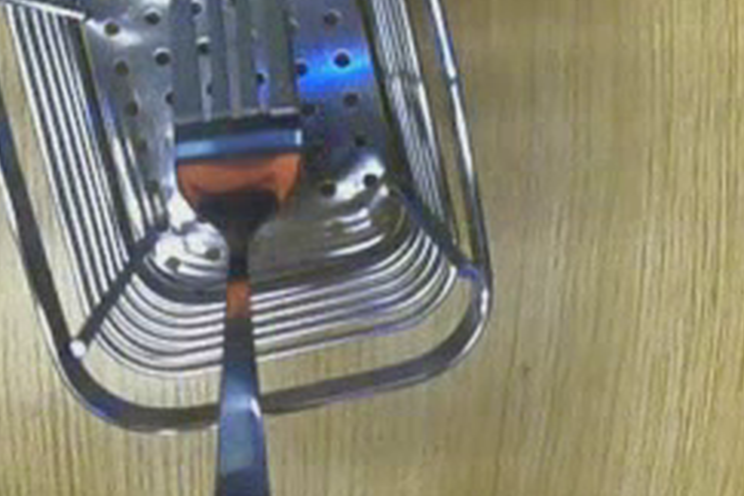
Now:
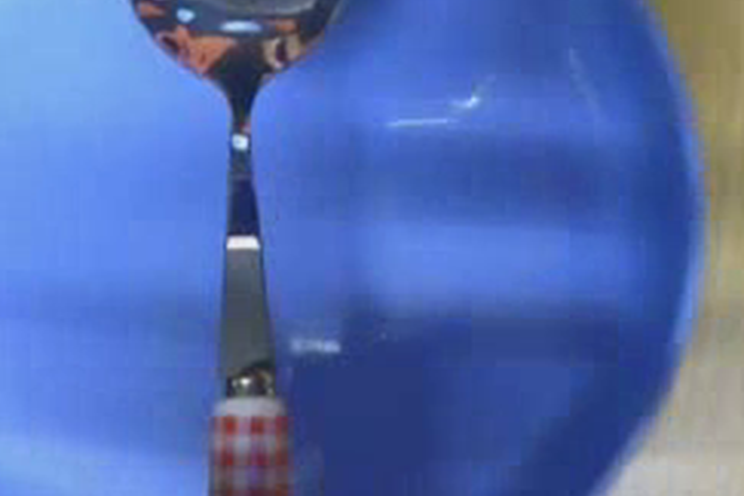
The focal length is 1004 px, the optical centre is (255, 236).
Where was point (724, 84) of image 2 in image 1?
out of view
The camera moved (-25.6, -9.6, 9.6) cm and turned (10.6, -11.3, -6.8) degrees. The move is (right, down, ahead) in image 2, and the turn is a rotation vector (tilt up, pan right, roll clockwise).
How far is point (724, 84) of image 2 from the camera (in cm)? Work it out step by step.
In image 1: out of view, so can't triangulate
Estimated depth ≈ 21.1 cm
